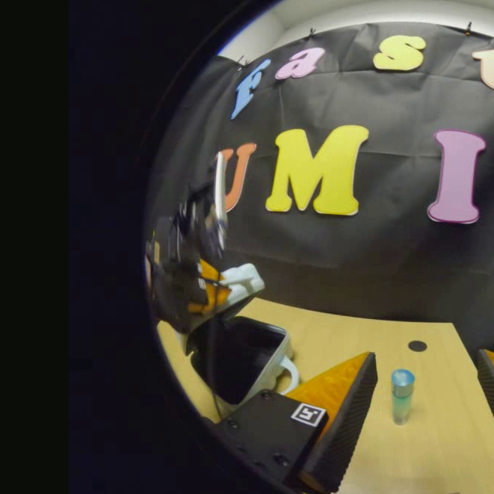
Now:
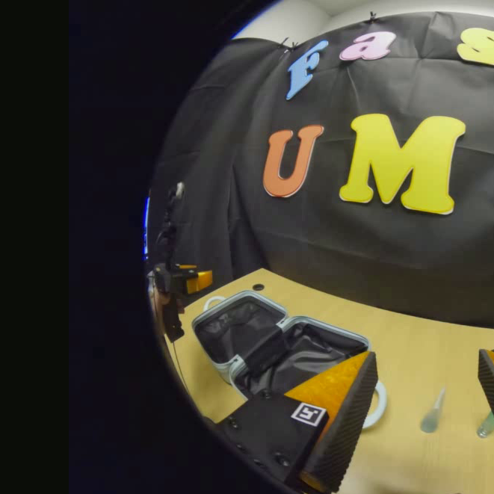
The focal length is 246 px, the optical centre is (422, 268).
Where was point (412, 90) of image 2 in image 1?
[327, 104]
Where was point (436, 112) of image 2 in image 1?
[344, 122]
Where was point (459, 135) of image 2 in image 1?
[362, 141]
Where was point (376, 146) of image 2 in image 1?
[293, 158]
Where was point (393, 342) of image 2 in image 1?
[318, 340]
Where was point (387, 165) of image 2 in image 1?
[302, 175]
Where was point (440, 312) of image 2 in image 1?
[363, 309]
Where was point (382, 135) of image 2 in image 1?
[298, 148]
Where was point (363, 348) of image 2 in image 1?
[284, 342]
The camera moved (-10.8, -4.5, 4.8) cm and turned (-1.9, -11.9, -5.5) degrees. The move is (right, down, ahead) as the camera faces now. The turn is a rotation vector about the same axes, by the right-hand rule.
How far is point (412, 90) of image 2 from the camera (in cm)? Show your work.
Match in image 1: (327, 104)
Lens distortion: too large to triangulate
Depth ≈ 62.2 cm
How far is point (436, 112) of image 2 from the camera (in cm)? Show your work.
Match in image 1: (344, 122)
Lens distortion: too large to triangulate
Depth ≈ 63.7 cm
